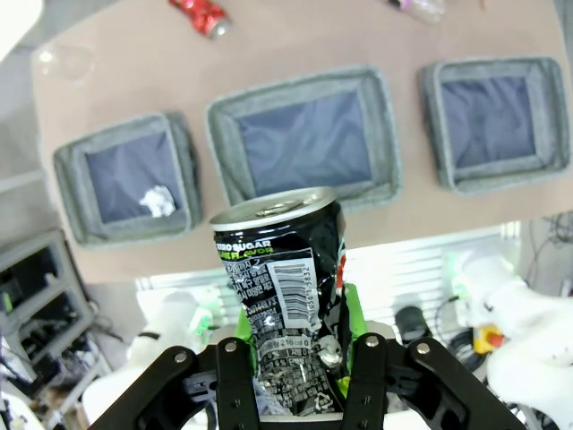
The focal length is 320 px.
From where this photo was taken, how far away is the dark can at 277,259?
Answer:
Around 11.2cm.
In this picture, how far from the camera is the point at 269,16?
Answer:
50.1cm.
